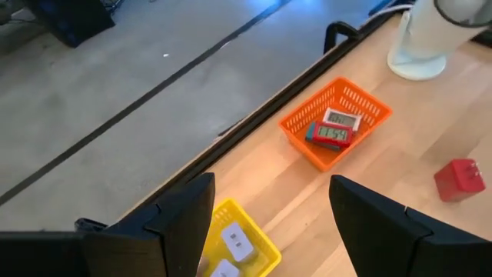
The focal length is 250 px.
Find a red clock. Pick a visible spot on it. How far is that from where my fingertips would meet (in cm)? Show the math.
Where the fingertips would meet: at (271, 184), depth: about 11.0 cm
Red clock: at (330, 134), depth: about 42.0 cm
Ahead = object depth - fingertip depth = 42.0 - 11.0 = 31.0 cm
Right of the fingertips: about 12.9 cm
Down from the fingertips: about -3.0 cm
Total distance = sqrt(ahead^2 + right^2 + down^2) = sqrt(31.0^2 + 12.9^2 + (-3.0)^2) = 33.7 cm
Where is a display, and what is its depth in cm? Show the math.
Location: (337, 118)
Edges: (325, 113), (359, 124)
Size in the image = sqrt((359 - 325)^2 + (124 - 113)^2) = 36 px
True size: about 6.1 cm
Depth = focal length * true size / size in the image = 250 * 6.1 / 36 = 42.4 cm
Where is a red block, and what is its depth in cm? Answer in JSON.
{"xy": [458, 179], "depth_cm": 33.1}
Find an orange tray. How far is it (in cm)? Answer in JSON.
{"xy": [340, 96], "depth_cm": 46.8}
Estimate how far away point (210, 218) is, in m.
0.10
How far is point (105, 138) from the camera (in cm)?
166.9
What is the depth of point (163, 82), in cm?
186.7
